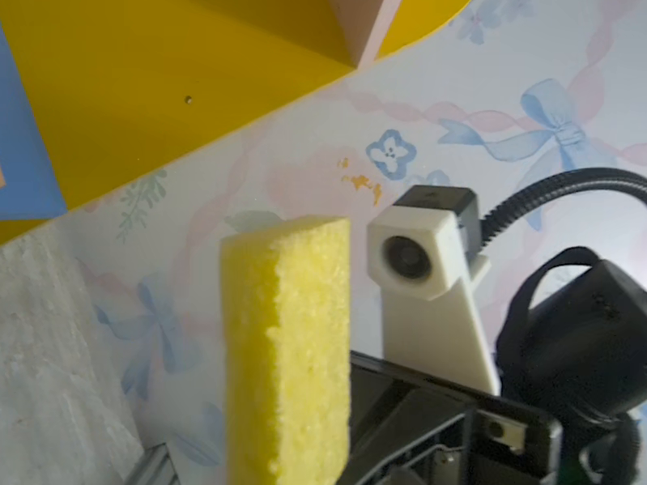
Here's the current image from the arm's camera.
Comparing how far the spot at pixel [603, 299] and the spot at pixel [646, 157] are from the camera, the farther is the spot at pixel [646, 157].
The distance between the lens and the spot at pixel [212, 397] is 80.1 cm.
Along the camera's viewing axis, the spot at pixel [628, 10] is 78.0 cm out.
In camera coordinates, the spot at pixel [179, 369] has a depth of 79.8 cm.
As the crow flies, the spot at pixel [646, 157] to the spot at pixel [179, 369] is 65.4 cm.
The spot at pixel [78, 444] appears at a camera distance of 56.9 cm.
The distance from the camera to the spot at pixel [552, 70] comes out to 78.2 cm.
